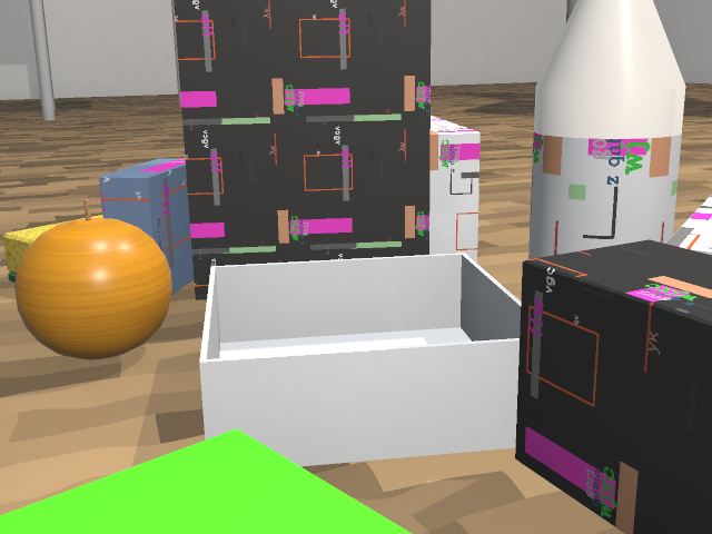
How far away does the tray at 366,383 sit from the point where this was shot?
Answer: Depth: 287 mm.
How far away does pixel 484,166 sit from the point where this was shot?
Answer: Depth: 1040 mm.
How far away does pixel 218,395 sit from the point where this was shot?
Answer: Depth: 280 mm.
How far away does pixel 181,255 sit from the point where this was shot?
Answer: Depth: 515 mm.
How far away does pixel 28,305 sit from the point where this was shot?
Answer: Depth: 370 mm.
